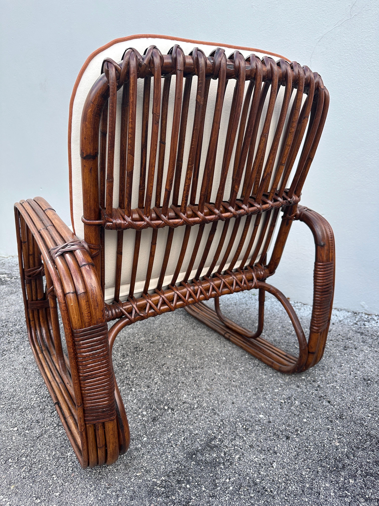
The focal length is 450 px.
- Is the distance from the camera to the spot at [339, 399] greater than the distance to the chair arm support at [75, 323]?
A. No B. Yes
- B. Yes
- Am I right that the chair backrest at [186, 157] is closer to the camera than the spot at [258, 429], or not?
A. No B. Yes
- B. Yes
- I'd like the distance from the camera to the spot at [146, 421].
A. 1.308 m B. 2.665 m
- A. 1.308 m
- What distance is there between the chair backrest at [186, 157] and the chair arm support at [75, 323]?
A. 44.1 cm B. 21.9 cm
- A. 44.1 cm
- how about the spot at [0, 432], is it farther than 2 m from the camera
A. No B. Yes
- A. No
